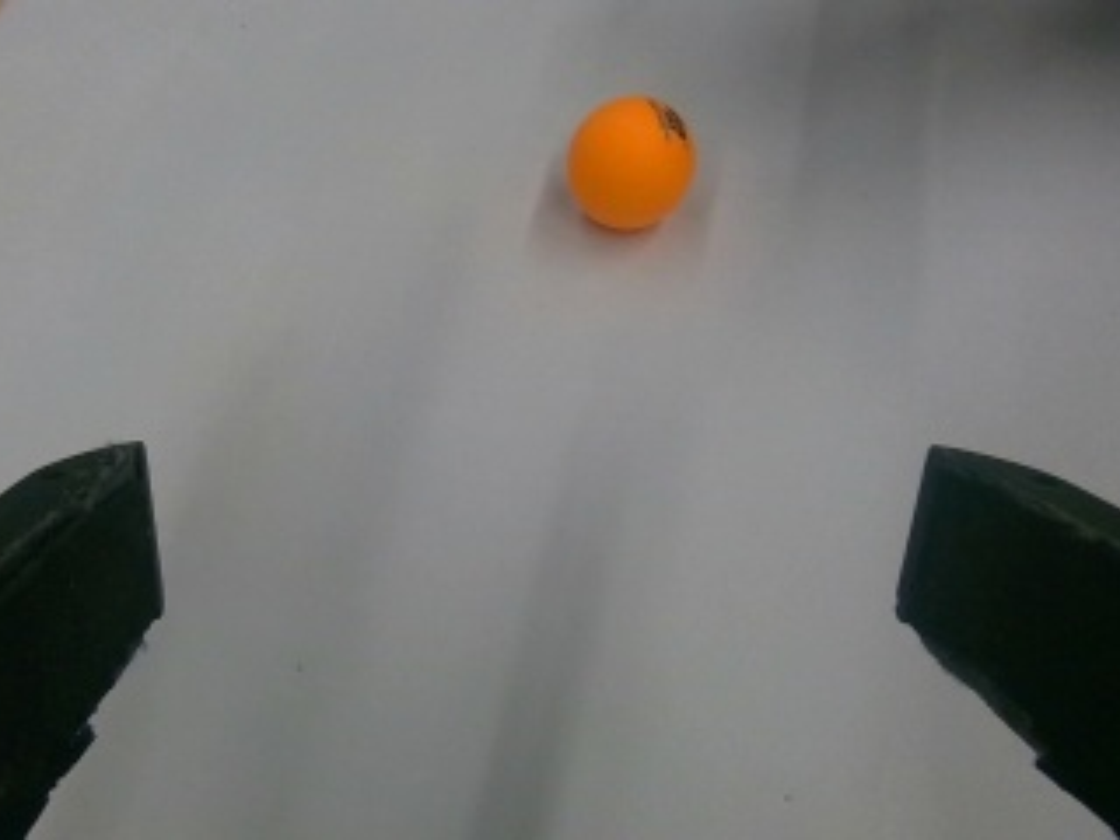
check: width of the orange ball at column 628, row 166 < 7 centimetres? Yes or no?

Yes

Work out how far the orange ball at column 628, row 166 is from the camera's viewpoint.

Depth: 22.7 centimetres.

